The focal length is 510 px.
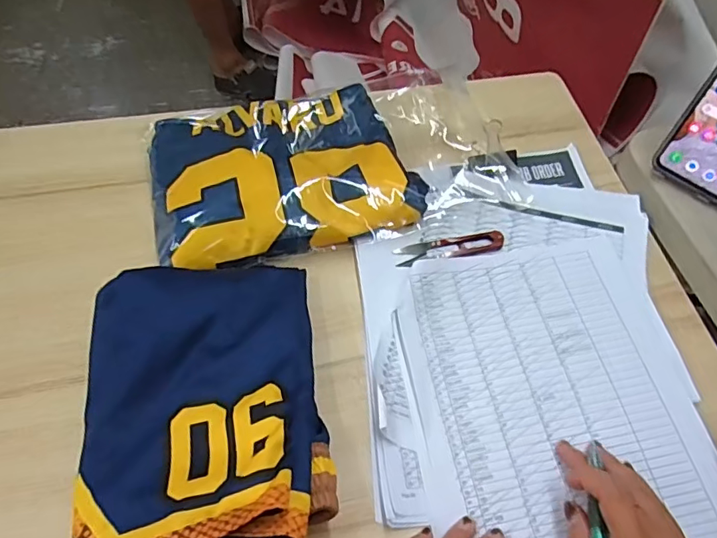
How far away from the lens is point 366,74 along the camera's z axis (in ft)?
5.715

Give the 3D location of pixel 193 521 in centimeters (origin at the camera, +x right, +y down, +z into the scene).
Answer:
(-10.1, 15.4, 31.4)

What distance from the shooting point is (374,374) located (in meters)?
0.418

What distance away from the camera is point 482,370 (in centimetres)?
42.5

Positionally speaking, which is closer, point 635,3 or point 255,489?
point 255,489

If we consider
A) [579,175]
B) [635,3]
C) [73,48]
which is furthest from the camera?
[73,48]

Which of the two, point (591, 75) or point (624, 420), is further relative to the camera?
point (591, 75)

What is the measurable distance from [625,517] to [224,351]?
0.957 ft

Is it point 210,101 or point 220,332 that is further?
point 210,101

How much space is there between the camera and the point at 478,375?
1.385 ft

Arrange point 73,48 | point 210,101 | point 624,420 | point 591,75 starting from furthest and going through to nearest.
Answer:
point 73,48
point 210,101
point 591,75
point 624,420

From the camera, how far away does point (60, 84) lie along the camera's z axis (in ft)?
5.907

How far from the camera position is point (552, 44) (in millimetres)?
1221

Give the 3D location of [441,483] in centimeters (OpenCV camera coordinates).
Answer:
(6.1, 15.9, 38.1)

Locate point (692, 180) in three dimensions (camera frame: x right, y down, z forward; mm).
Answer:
(309, -82, 476)

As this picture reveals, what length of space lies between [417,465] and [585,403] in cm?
14.4

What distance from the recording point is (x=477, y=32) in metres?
1.595

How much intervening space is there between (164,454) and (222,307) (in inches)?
4.60

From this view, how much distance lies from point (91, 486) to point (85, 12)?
2.280m

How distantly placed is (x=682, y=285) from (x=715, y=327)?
0.047 m

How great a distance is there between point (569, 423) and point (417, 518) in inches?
5.50

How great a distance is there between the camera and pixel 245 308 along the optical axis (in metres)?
0.420

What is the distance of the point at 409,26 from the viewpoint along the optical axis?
1816 mm
